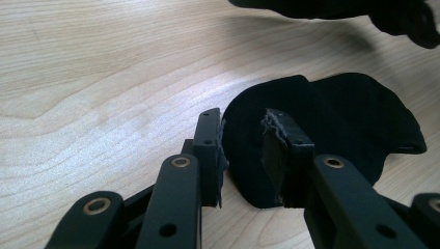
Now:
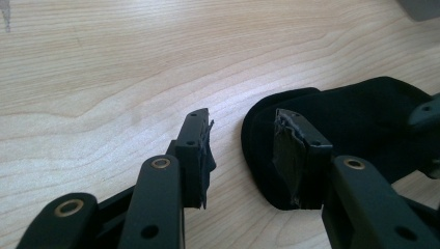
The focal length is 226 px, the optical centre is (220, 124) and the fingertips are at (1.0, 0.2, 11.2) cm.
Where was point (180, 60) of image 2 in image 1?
[151, 52]
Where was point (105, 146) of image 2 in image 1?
[68, 149]
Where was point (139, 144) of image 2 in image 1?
[107, 145]
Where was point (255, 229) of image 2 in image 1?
[236, 230]
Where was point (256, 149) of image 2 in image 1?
[235, 146]
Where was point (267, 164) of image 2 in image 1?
[248, 162]
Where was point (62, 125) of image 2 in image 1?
[18, 127]
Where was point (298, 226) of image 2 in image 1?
[281, 225]
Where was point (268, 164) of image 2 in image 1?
[250, 162]
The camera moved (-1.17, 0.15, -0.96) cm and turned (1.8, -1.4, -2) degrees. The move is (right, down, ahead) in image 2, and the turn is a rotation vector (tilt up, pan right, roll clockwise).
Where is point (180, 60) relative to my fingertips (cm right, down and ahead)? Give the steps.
In image 1: (151, 52)
Lens distortion: small
With the camera's turn undone = (151, 52) rotated by (-1.8, 1.4, 2) degrees = (160, 58)
Parallax in x = 160 - 180 = -20 px
Pixels from centre = 160 - 220 = -60 px
Depth = (focal length × move right - pixels from centre × move ahead) / parallax = (226 × (-1.17) - (-60) × (-0.96)) / (-20) = (-264.42 - 57.6) / (-20) = -322.02 / (-20) = 16.1 cm
Right of the camera = (x - centre x) × depth / focal length = (180 - 220) × 16.1 / 226 = -2.8 cm
Down from the camera = (y - centre y) × depth / focal length = (60 - 124) × 16.1 / 226 = -4.6 cm
Offset = (right, down, depth) - fingertips = (-2.8, -4.6, 16.1) - (1.0, 0.2, 11.2) = (-3.8, -4.8, 4.9) cm
Between the fingers? no
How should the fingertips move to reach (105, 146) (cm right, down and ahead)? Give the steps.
In image 1: (68, 149)
Lens distortion: small
With the camera's turn undone = (68, 149) rotated by (-1.8, 1.4, 2) degrees = (74, 151)
Parallax in x = 74 - 105 = -31 px
Pixels from centre = 74 - 220 = -146 px
Depth = (focal length × move right - pixels from centre × move ahead) / parallax = (226 × (-1.17) - (-146) × (-0.96)) / (-31) = (-264.42 - 140.16) / (-31) = -404.58 / (-31) = 13.1 cm
Right of the camera = (x - centre x) × depth / focal length = (105 - 220) × 13.1 / 226 = -6.7 cm
Down from the camera = (y - centre y) × depth / focal length = (146 - 124) × 13.1 / 226 = 1.3 cm
Offset = (right, down, depth) - fingertips = (-6.7, 1.3, 13.1) - (1.0, 0.2, 11.2) = (-7.7, 1.1, 1.9) cm
Between the fingers? no
